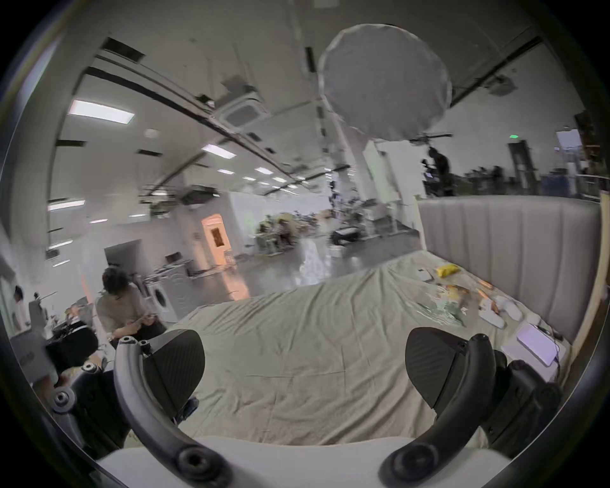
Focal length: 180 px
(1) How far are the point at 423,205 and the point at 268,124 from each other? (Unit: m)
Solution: 7.36
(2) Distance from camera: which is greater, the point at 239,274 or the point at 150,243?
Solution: point at 150,243
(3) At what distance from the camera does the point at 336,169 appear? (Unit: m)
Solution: 7.49
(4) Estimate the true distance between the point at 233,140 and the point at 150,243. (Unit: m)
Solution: 5.29
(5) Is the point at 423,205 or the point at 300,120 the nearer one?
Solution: point at 423,205
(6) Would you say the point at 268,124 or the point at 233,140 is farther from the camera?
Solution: point at 268,124
